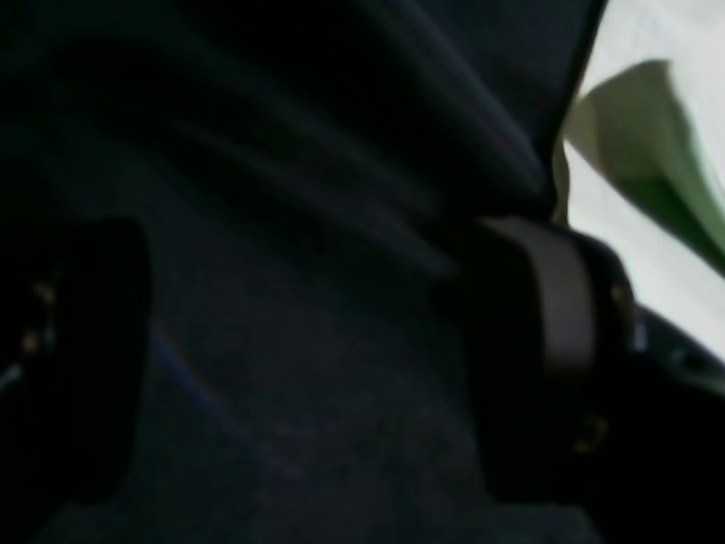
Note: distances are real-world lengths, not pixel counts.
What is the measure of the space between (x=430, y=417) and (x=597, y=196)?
0.300 ft

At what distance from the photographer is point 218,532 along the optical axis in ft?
0.522

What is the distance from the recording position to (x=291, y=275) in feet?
0.605

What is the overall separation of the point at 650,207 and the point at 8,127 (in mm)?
197

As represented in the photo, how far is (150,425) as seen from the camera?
163 mm

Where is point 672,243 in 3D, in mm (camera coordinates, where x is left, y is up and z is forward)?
(-100, 9, 223)

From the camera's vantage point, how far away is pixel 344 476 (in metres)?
0.171

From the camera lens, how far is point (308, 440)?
17.2 centimetres

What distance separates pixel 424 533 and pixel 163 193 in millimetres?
114

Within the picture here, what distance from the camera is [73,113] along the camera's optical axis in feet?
0.595

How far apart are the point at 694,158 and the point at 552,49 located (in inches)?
2.42

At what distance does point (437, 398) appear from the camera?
7.27 inches

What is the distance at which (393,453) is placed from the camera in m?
0.177

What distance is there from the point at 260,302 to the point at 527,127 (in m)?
0.106

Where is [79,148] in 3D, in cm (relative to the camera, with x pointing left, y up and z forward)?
(7.8, 3.4, 17.9)

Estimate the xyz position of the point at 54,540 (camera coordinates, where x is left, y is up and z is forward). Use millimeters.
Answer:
(72, -63, 149)

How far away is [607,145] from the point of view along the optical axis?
0.228m

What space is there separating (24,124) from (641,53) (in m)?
0.205
